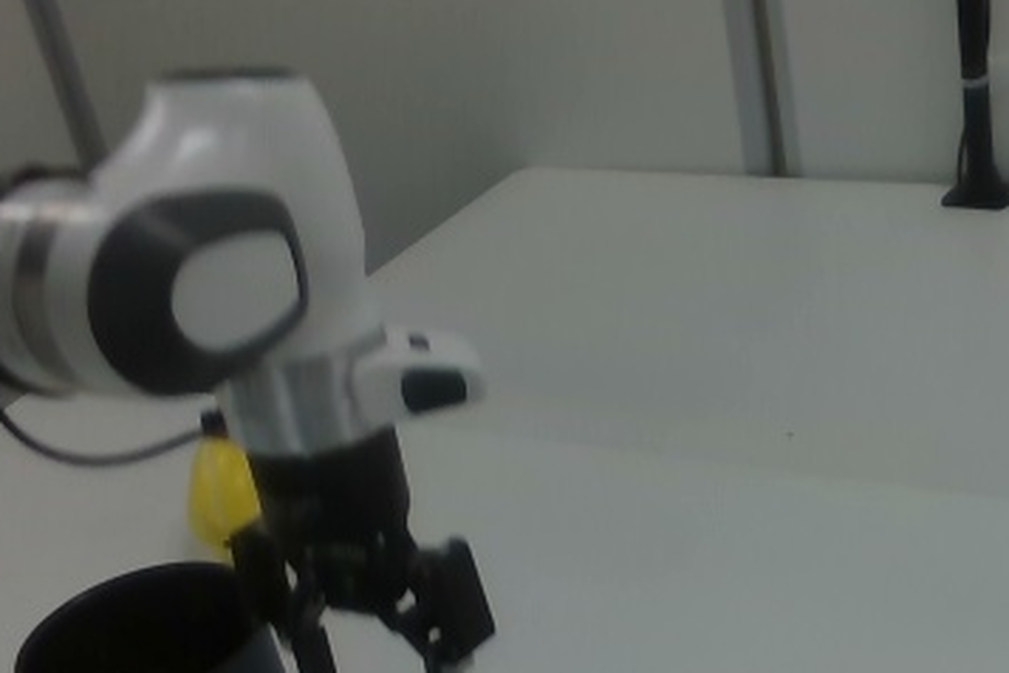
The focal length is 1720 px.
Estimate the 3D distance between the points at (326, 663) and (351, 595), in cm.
9.0
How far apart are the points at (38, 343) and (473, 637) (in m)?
0.264
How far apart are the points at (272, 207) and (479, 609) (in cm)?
23.4
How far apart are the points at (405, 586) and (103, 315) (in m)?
0.243
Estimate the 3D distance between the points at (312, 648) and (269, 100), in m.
0.316
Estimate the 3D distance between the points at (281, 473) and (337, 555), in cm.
6.5
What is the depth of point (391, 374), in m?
0.833
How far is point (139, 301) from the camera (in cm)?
70.6
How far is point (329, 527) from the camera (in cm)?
85.3
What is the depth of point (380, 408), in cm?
83.6
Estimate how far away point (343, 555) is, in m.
0.888
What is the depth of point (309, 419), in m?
0.821
